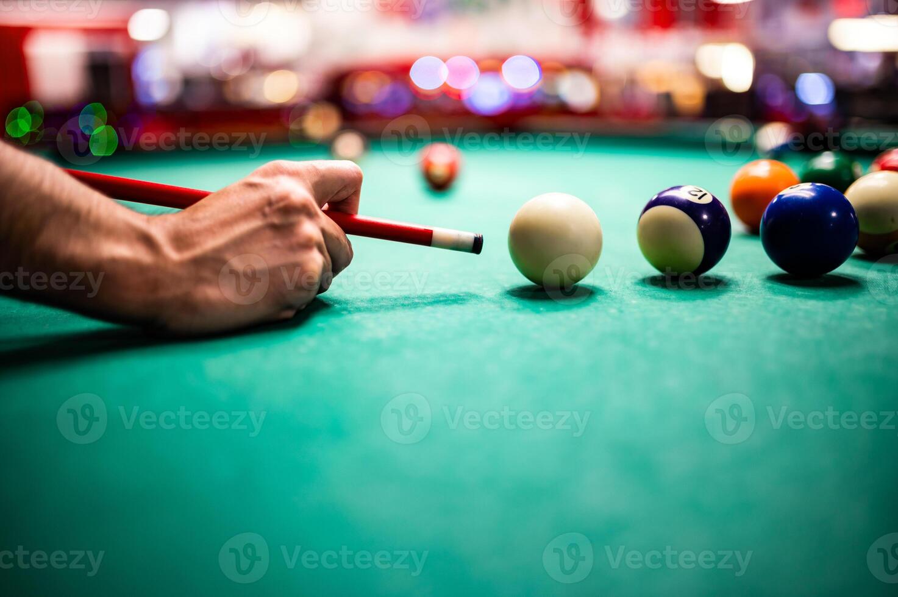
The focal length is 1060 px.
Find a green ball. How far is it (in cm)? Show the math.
Pixel: (831, 170)
Edges: (801, 169), (863, 172)
Span in pixels = √((863 - 801)² + (172 - 169)²) = 62 px
Actual span ≈ 5.0 cm
Distance from the camera = focal length · actual span / span in pixels = 1060 · 5.0 / 62 = 85.5 cm
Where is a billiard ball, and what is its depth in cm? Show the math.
Pixel: (809, 229)
Edges: (761, 242), (856, 216)
Span in pixels = √((856 - 761)² + (242 - 216)²) = 98 px
Actual span ≈ 6.1 cm
Distance from the camera = focal length · actual span / span in pixels = 1060 · 6.1 / 98 = 66.0 cm
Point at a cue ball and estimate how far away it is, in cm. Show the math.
Pixel: (555, 240)
Edges: (546, 287), (564, 193)
Span in pixels = √((564 - 546)² + (287 - 193)²) = 96 px
Actual span ≈ 5.8 cm
Distance from the camera = focal length · actual span / span in pixels = 1060 · 5.8 / 96 = 64.0 cm
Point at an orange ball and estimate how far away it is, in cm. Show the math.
Pixel: (759, 189)
Edges: (736, 215), (781, 162)
Span in pixels = √((781 - 736)² + (215 - 162)²) = 70 px
Actual span ≈ 5.4 cm
Distance from the camera = focal length · actual span / span in pixels = 1060 · 5.4 / 70 = 81.8 cm
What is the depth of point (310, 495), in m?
0.437
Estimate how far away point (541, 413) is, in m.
0.466
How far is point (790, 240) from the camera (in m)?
0.649
